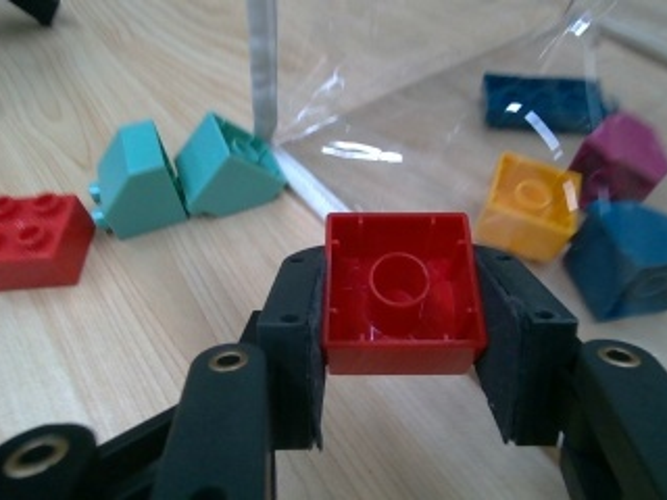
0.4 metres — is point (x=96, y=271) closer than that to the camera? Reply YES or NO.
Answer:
YES
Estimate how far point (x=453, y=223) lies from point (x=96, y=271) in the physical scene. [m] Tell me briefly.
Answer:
Just about 0.148 metres.
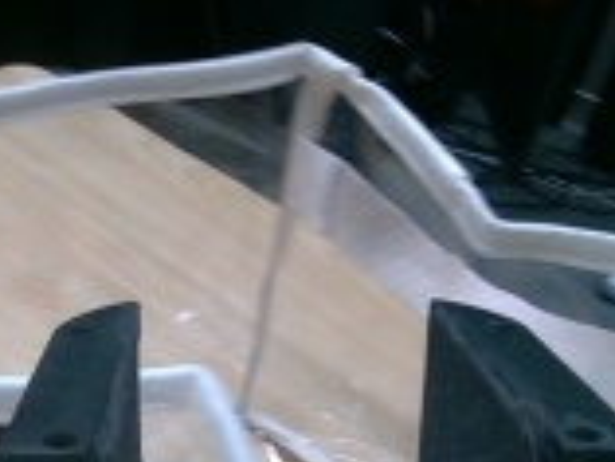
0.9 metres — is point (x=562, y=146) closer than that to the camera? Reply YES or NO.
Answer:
NO
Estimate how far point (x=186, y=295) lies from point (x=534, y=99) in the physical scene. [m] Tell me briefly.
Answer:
Just about 1.413 metres.
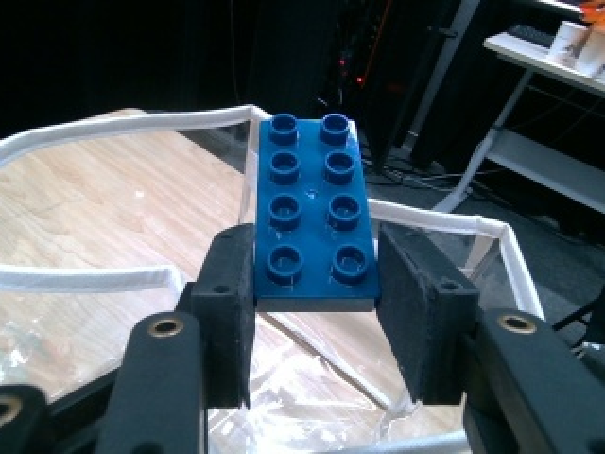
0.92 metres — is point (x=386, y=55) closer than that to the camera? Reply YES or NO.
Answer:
NO
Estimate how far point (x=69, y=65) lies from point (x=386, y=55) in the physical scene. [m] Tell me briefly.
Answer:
Just about 1.317 metres.
